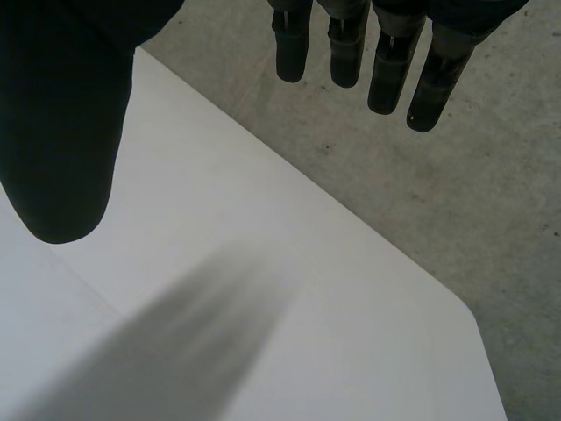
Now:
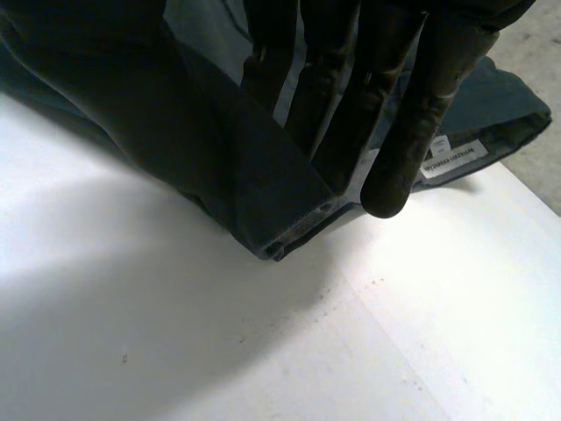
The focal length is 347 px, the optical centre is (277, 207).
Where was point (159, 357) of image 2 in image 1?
out of view
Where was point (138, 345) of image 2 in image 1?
out of view
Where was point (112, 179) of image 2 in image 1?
out of view
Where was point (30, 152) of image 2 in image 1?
out of view
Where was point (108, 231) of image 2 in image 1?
out of view
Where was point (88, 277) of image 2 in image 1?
out of view
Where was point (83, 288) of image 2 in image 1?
out of view
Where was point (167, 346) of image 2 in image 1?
out of view
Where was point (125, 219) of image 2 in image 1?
out of view
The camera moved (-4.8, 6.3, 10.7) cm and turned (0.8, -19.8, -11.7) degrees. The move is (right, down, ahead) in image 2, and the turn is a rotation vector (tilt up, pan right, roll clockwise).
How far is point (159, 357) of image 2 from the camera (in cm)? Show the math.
Match in image 1: out of view, so can't triangulate
Estimated depth ≈ 9.9 cm
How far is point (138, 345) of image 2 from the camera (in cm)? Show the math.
Match in image 1: out of view, so can't triangulate
Estimated depth ≈ 9.8 cm
